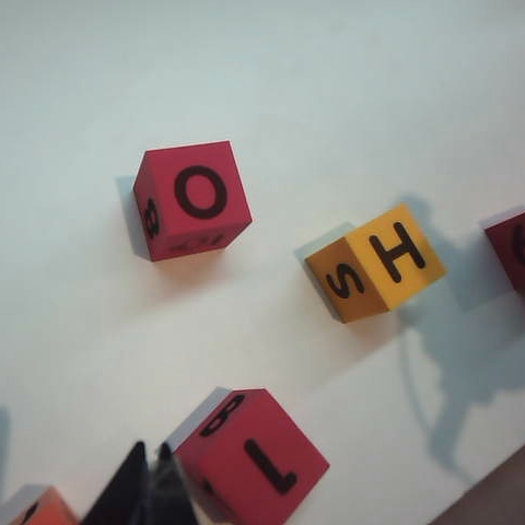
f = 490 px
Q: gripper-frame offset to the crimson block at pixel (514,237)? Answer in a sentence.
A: The TCP reaches the crimson block at pixel (514,237) after a tool-frame translation of 234 mm right, 79 mm down and 262 mm forward.
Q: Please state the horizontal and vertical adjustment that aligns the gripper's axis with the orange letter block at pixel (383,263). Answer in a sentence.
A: The in-plane displacement from the gripper axis to the orange letter block at pixel (383,263) amounts to 114 mm right and 61 mm down.
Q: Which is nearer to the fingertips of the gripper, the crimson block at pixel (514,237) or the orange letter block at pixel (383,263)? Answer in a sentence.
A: Between the crimson block at pixel (514,237) and the orange letter block at pixel (383,263), the closer to the fingers is the orange letter block.
